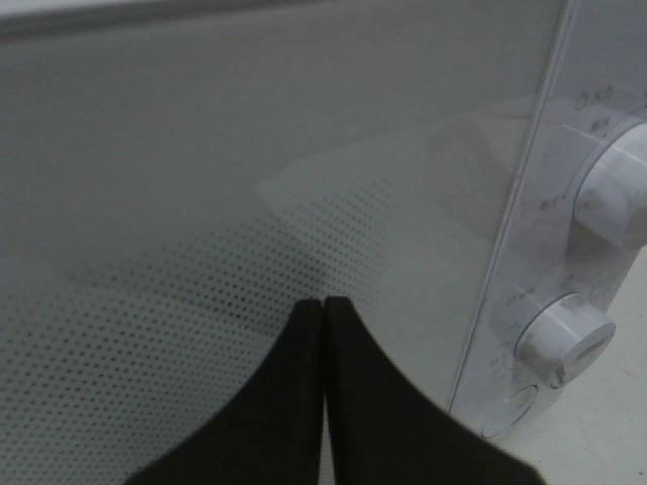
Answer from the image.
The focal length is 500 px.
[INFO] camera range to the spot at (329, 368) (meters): 0.097
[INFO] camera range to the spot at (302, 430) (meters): 0.069
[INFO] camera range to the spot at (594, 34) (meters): 0.150
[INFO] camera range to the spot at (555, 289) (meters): 0.238
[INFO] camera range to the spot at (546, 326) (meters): 0.240
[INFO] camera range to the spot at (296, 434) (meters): 0.067
